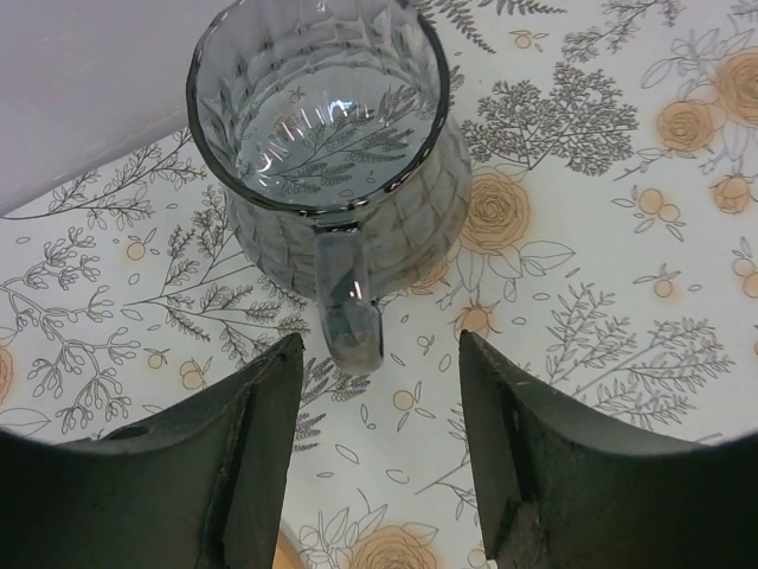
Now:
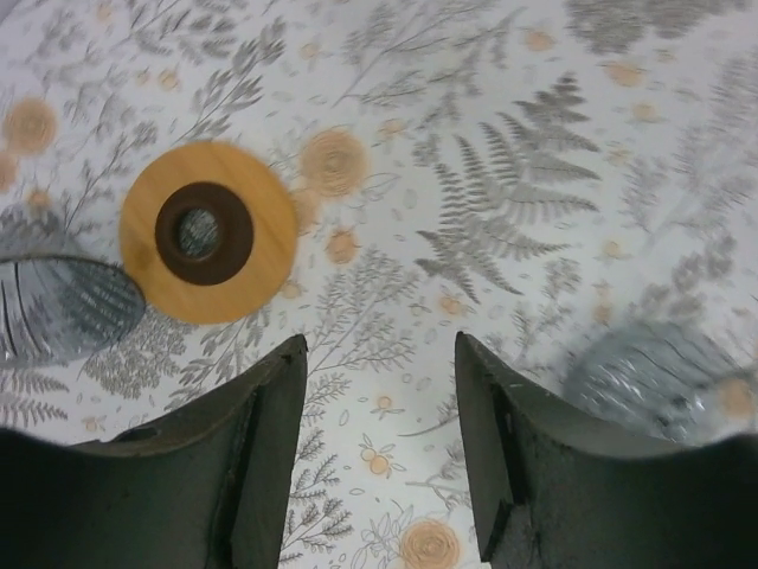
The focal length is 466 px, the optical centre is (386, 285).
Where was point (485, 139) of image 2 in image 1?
out of view
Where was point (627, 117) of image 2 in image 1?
out of view
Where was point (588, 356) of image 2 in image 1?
out of view
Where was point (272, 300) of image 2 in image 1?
out of view
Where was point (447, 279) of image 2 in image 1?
out of view
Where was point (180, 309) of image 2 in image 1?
out of view
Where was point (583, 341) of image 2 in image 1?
out of view
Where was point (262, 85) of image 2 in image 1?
[323, 429]
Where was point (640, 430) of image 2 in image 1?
on the gripper
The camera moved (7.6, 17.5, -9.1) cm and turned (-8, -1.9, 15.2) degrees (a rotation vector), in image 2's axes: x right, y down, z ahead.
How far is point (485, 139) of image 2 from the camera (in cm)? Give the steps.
Same point in image 1: out of view, so can't triangulate
Depth by eye: about 30.0 cm
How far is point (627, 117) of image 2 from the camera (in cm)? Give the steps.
Same point in image 1: out of view, so can't triangulate
Depth by eye: about 29.2 cm
